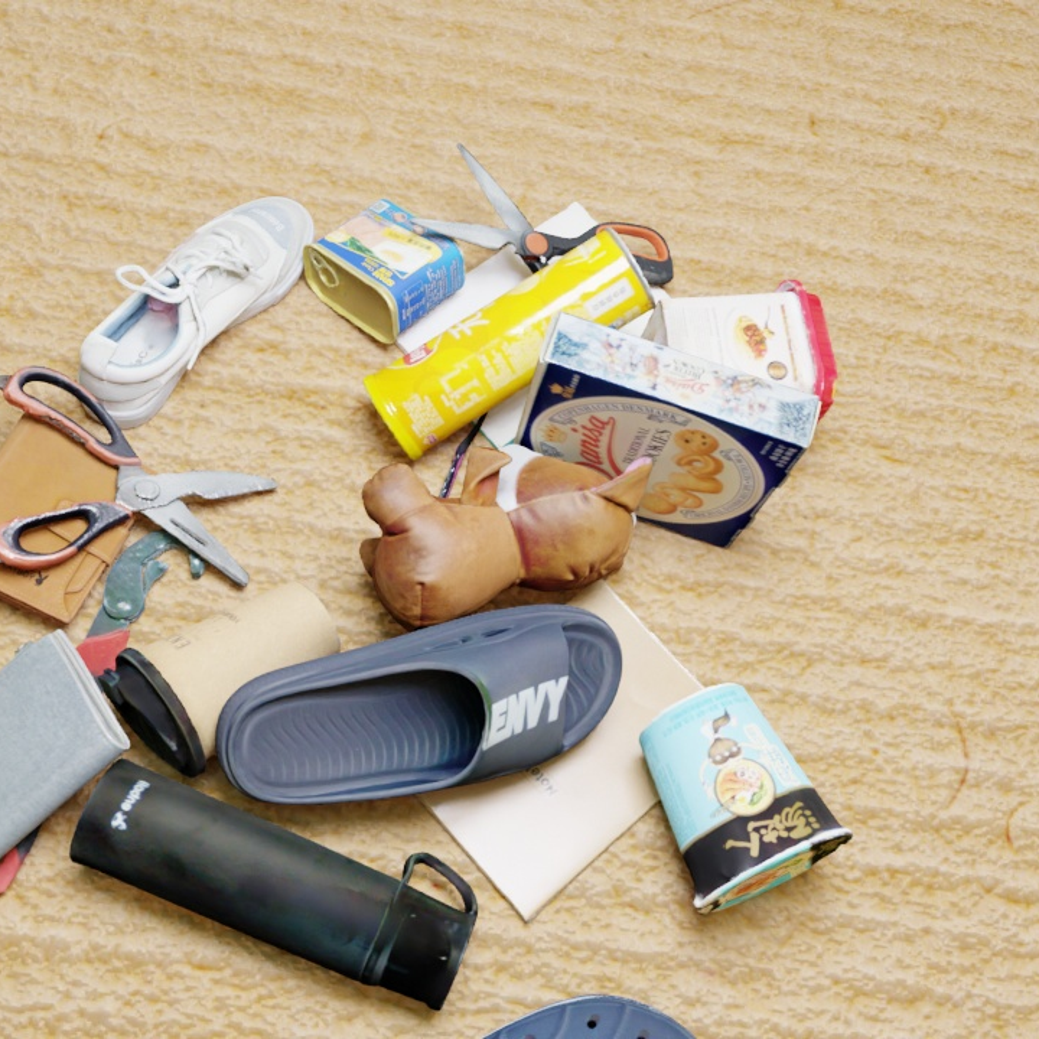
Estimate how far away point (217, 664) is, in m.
0.81
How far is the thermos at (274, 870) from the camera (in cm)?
81.9
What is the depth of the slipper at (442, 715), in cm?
82.5
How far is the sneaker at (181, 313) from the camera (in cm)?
99.1
